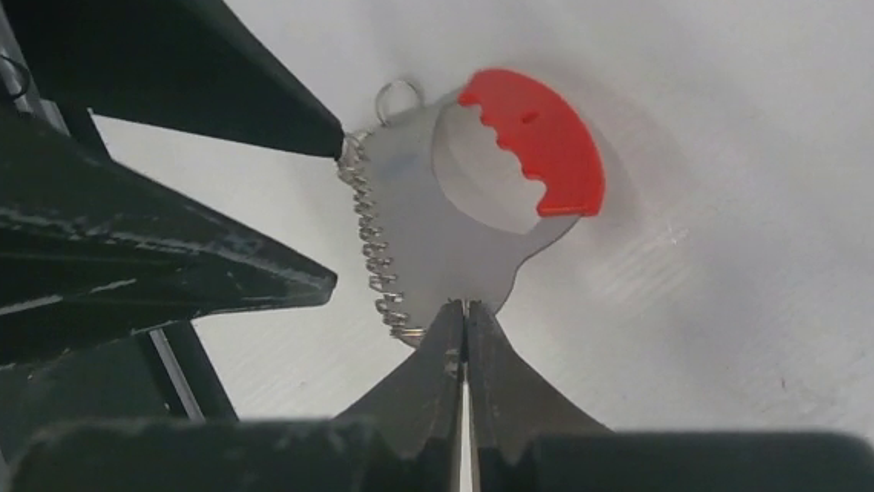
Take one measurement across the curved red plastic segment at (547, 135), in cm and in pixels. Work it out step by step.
Real size ≈ 2.5 cm
Edge pixels: (518, 157), (576, 115)
Size in the image = √((576 − 518)² + (157 − 115)²) = 72 px
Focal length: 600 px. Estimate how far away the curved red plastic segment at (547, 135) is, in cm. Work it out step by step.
Depth = focal length × real size / size in the image = 600 × 2.5 / 72 = 20.8 cm
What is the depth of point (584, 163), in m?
0.189
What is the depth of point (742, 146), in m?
0.227
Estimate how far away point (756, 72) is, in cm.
22.7
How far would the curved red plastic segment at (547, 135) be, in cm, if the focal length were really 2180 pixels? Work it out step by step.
Depth = focal length × real size / size in the image = 2180 × 2.5 / 72 = 75.7 cm
